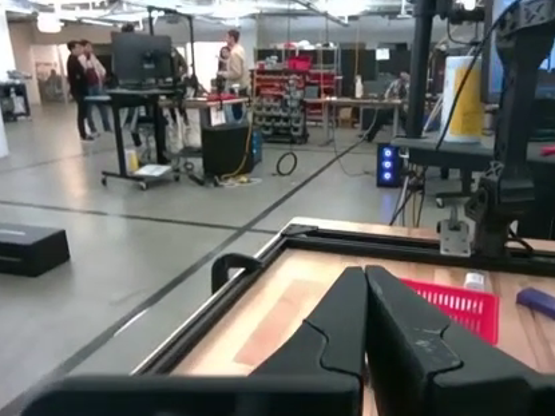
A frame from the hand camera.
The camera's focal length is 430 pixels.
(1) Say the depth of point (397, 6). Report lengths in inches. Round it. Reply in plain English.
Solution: The distance from the camera to point (397, 6) is 200 inches.
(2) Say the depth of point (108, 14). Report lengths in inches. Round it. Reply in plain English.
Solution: The distance from the camera to point (108, 14) is 213 inches.
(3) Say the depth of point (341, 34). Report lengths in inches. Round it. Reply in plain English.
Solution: The distance from the camera to point (341, 34) is 210 inches.
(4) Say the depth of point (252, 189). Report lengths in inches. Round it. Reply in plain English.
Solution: The distance from the camera to point (252, 189) is 165 inches.
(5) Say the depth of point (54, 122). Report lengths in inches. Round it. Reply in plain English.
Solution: The distance from the camera to point (54, 122) is 239 inches.
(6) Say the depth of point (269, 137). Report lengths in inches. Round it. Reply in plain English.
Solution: The distance from the camera to point (269, 137) is 224 inches.
